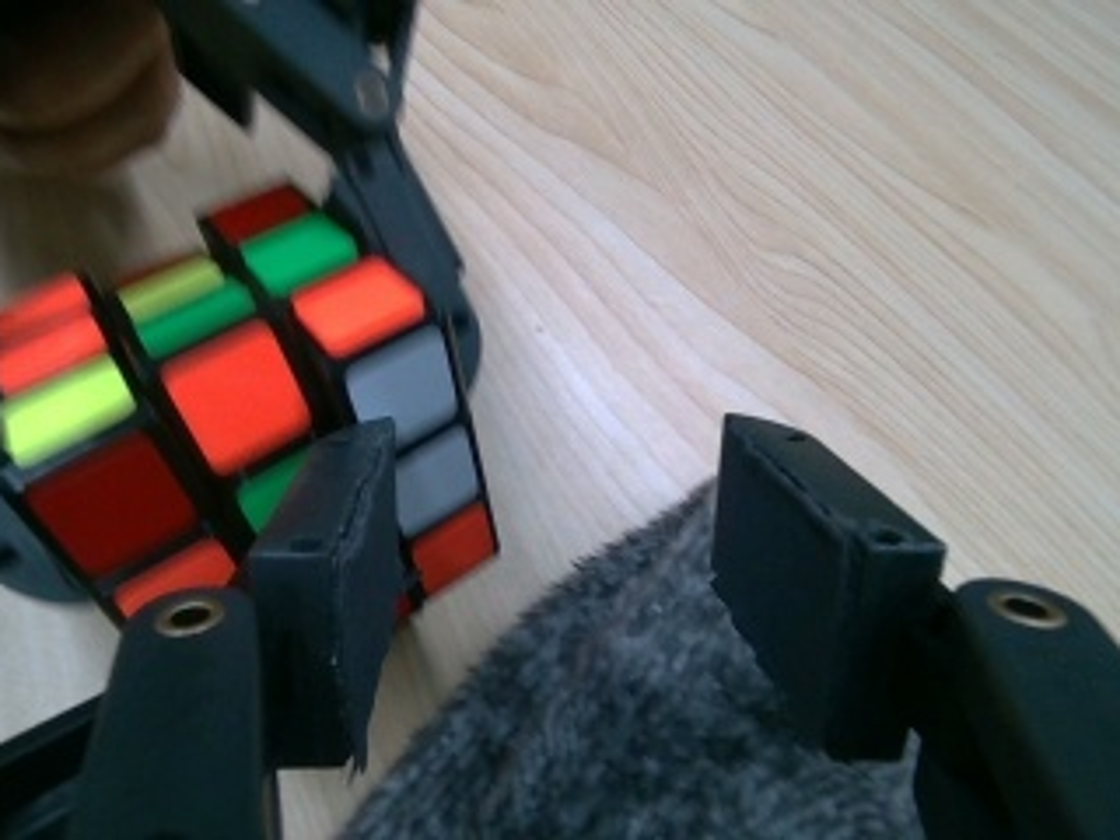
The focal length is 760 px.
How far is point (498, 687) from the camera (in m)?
0.138
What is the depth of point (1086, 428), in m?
0.205
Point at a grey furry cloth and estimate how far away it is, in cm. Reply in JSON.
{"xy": [628, 736], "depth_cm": 12.2}
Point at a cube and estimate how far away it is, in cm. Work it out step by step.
Position in the image: (225, 404)
Endpoints: (208, 339), (267, 458)
Size in pixels = √((267 - 208)² + (458 - 339)²) = 133 px
Physical size ≈ 1.8 cm
Depth = focal length · physical size / size in pixels = 760 · 1.8 / 133 = 10.3 cm
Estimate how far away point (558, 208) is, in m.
0.232
